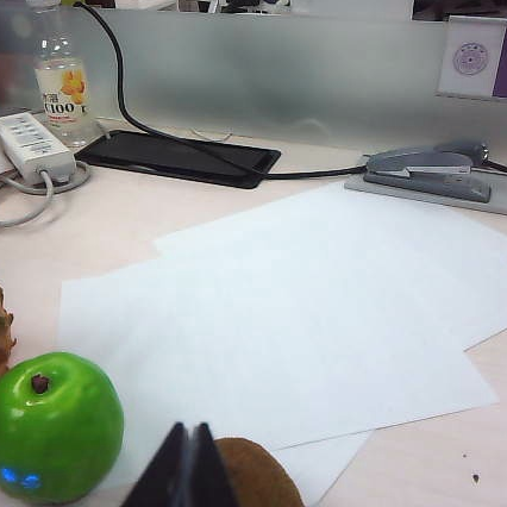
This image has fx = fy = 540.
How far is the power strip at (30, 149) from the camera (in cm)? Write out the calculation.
Physical size ≈ 6.1 cm
Opposite edges: (12, 162), (52, 135)
Size in the image = √((52 − 12)² + (162 − 135)²) = 48 px
Depth = focal length × physical size ÷ size in the image = 540 × 6.1 ÷ 48 = 68.6 cm
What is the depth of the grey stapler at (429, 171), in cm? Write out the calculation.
Physical size ≈ 5.0 cm
Opposite edges: (426, 191), (434, 145)
Size in the image = √((434 − 426)² + (191 − 145)²) = 47 px
Depth = focal length × physical size ÷ size in the image = 540 × 5.0 ÷ 47 = 57.4 cm
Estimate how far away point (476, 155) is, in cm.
56.5
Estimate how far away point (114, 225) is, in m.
0.569
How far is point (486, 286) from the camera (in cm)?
46.2
